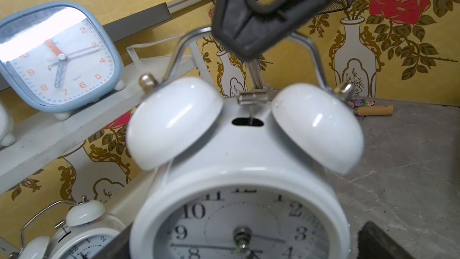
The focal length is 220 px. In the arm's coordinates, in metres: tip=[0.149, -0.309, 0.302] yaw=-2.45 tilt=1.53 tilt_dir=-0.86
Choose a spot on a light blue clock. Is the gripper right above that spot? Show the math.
Light blue clock: at (54, 55)
Spot straight below the gripper: (248, 232)
Error right in the picture ≈ -0.174 m
Error up in the picture ≈ 0.151 m
Picture right, in the arm's axes = (cos(yaw), sin(yaw)) = (cos(-2.45), sin(-2.45)) = (-0.770, -0.638)
Picture up, in the arm's axes = (-sin(yaw), cos(yaw)) = (0.638, -0.770)
Move = error right * picture right + error up * picture up = -0.174 * (-0.770, -0.638) + 0.151 * (0.638, -0.770) = (0.230, -0.005) m
Goal = tip + move = (0.149, -0.309) + (0.230, -0.005) = (0.379, -0.314) m
Distance to move = sqrt(0.230^2 + (-0.005)^2) = 0.230 m
Lined up (within 0.02 m)? 0.230 >= 0.02, so no
